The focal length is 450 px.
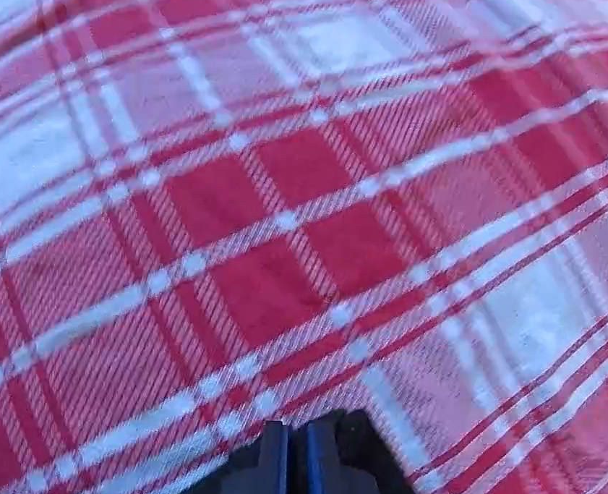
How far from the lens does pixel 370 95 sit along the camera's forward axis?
8.36 inches

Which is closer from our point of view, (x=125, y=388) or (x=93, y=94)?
(x=125, y=388)

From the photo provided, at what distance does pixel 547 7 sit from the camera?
0.28 m

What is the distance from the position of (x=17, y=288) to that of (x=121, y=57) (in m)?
0.13

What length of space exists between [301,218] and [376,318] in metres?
0.05

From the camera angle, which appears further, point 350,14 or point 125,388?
point 350,14

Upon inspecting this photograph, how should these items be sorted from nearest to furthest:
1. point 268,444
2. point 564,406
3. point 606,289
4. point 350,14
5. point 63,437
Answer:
1. point 268,444
2. point 63,437
3. point 564,406
4. point 606,289
5. point 350,14

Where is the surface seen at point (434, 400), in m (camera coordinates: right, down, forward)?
(0.051, 0.057, 0.157)

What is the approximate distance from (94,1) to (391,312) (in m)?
0.25

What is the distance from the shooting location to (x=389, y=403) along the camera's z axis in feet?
0.50

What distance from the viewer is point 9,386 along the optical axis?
13.4 centimetres

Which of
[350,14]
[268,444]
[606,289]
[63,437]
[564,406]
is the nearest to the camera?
[268,444]

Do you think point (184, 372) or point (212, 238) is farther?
point (212, 238)

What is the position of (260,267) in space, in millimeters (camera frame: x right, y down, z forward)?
(-16, 8, 167)

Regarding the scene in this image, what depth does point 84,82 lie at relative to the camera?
0.19 m

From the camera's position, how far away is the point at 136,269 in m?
0.16

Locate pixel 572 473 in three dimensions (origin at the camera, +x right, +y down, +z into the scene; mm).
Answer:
(120, 93, 149)

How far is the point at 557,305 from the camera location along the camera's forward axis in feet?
0.59

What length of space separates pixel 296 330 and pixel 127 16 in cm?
20.3

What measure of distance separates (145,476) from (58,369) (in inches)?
1.99

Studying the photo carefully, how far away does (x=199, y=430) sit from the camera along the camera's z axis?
0.14 m

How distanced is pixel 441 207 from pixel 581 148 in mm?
115

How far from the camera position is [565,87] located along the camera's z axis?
0.24 metres
